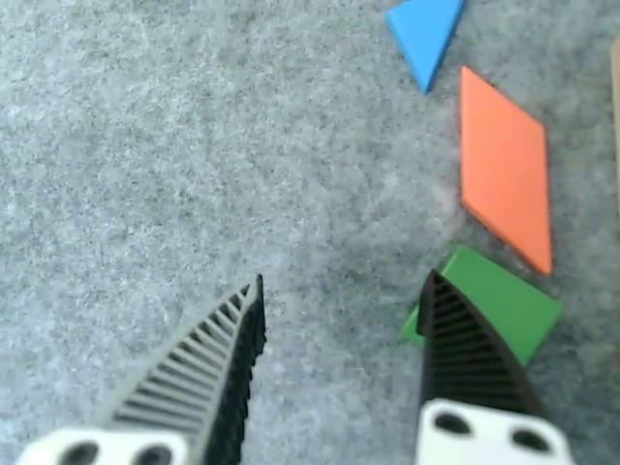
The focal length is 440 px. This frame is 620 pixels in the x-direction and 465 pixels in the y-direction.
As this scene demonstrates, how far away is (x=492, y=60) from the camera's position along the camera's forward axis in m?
0.16

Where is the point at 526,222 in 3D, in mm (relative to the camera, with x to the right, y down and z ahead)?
(69, -4, 139)

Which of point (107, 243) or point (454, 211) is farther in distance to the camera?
point (107, 243)

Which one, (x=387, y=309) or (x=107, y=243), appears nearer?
(x=387, y=309)

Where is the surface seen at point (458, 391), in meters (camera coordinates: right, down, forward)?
(0.028, 0.030, 0.083)

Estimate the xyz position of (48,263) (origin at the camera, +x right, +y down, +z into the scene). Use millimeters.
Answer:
(-110, 12, 186)

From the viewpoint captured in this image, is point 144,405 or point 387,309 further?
point 387,309

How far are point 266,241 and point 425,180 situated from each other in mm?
63

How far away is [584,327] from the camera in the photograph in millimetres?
139

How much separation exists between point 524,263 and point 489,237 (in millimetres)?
14

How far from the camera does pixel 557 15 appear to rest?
15.7 centimetres

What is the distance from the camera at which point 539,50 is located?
0.16 metres

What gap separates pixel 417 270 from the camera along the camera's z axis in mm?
153

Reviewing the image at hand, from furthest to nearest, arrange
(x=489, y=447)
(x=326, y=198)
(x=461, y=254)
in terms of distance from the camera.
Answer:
1. (x=326, y=198)
2. (x=461, y=254)
3. (x=489, y=447)

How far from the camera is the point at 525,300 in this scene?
135 mm

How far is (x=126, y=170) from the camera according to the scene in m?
0.18

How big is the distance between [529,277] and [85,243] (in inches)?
6.73

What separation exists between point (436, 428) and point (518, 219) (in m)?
0.09

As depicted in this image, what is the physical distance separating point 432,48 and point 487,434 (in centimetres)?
13.2

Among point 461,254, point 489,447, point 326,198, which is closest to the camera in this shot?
point 489,447

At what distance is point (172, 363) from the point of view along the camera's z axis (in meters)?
0.09

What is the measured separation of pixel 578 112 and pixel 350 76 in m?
0.08

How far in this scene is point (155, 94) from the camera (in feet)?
0.61
